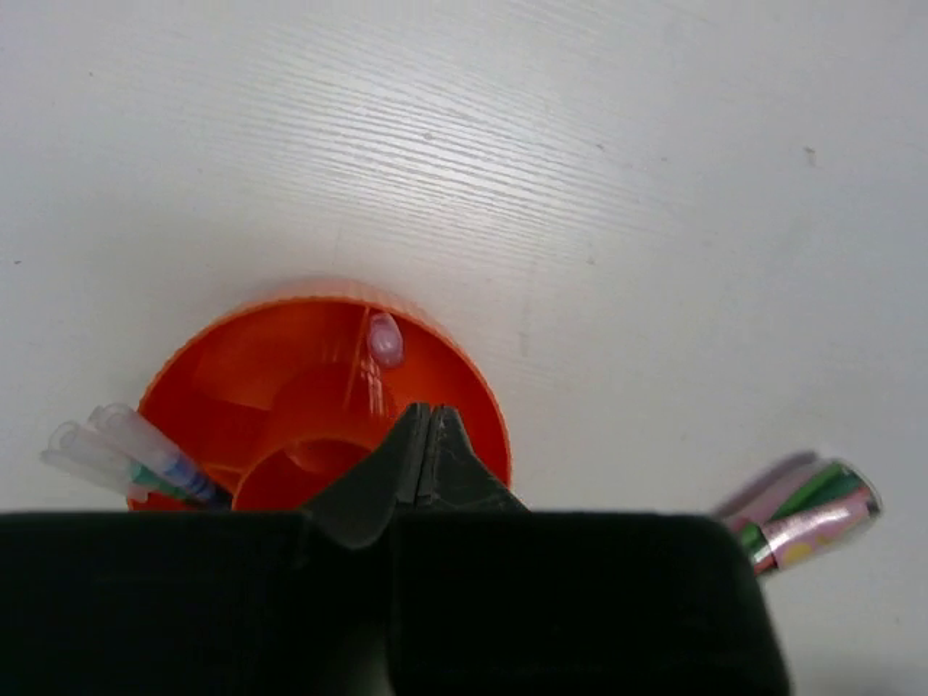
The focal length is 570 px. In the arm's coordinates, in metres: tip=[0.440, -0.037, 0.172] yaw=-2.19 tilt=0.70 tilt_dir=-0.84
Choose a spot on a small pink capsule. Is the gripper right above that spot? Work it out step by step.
Small pink capsule: at (384, 340)
Going straight down, the gripper lands at: (390, 322)
Offset right in the image ≈ -0.007 m
Offset up in the image ≈ 0.007 m (measured in the arm's xy plane; from this camera angle, the point appears below the landing spot)
Image right, in the arm's axes = (cos(yaw), sin(yaw)) = (cos(-2.19), sin(-2.19)) = (-0.580, -0.814)
Image up, in the arm's axes = (-sin(yaw), cos(yaw)) = (0.814, -0.580)
Move = offset right * image right + offset up * image up = -0.007 * (-0.580, -0.814) + 0.007 * (0.814, -0.580) = (0.010, 0.002) m
New position = tip + move = (0.440, -0.037) + (0.010, 0.002) = (0.450, -0.035) m
Length of the move = sqrt(0.010^2 + 0.002^2) = 0.010 m
Lined up (within 0.02 m)? 0.010 < 0.02, so yes
